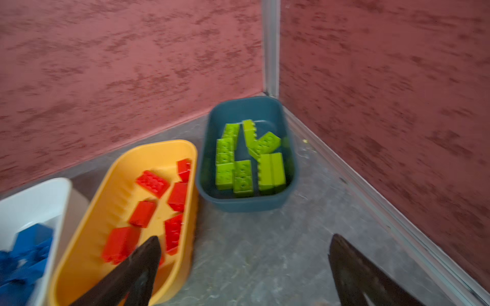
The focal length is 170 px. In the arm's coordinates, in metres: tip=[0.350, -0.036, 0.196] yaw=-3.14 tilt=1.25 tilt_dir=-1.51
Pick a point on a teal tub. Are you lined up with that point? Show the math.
Teal tub: at (249, 204)
Where the gripper would land if lowered straight down: (263, 294)
Offset right in the picture ~ -0.008 m
Offset up in the picture ~ 0.091 m
Picture right, in the arm's axes = (cos(yaw), sin(yaw)) = (cos(-3.14), sin(-3.14)) = (-1.000, -0.002)
Picture up, in the arm's axes = (-sin(yaw), cos(yaw)) = (0.002, -1.000)
Move = offset right * picture right + offset up * picture up = -0.008 * (-1.000, -0.002) + 0.091 * (0.002, -1.000) = (0.008, -0.091) m
New position = tip + move = (0.350, -0.036) + (0.008, -0.091) = (0.358, -0.127) m
Length of the move = sqrt(0.008**2 + (-0.091)**2) = 0.091 m
Lined up (within 0.02 m)? 0.091 >= 0.02, so no
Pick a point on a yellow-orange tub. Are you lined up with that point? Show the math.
Yellow-orange tub: at (164, 145)
Where the gripper would land if lowered straight down: (263, 294)
Offset right in the picture ~ -0.174 m
Offset up in the picture ~ 0.219 m
Picture right, in the arm's axes = (cos(yaw), sin(yaw)) = (cos(-3.14), sin(-3.14)) = (-1.000, -0.002)
Picture up, in the arm's axes = (-sin(yaw), cos(yaw)) = (0.002, -1.000)
Move = offset right * picture right + offset up * picture up = -0.174 * (-1.000, -0.002) + 0.219 * (0.002, -1.000) = (0.174, -0.219) m
New position = tip + move = (0.350, -0.036) + (0.174, -0.219) = (0.524, -0.255) m
Length of the move = sqrt(0.174**2 + (-0.219)**2) = 0.280 m
Lined up (within 0.02 m)? 0.280 >= 0.02, so no
